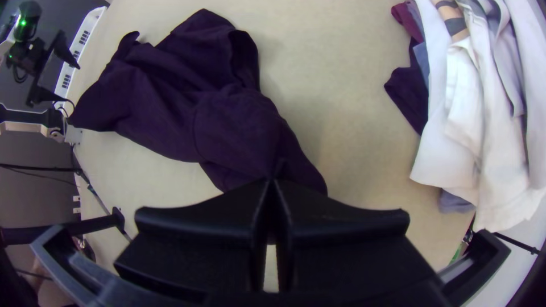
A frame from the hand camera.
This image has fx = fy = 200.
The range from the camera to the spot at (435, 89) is 150mm.
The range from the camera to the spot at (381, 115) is 223mm.
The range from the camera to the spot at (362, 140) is 225mm.
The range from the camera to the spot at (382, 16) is 234mm.
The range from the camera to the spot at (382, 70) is 228mm.
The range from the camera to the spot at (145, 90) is 244mm.
